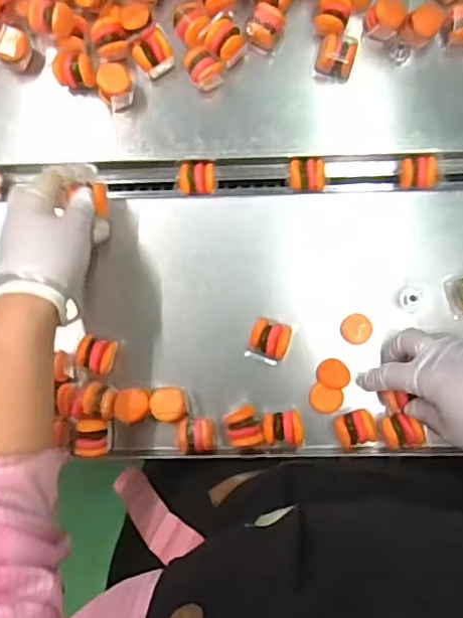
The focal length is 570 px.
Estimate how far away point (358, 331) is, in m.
0.503
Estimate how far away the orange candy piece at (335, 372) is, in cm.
50.5
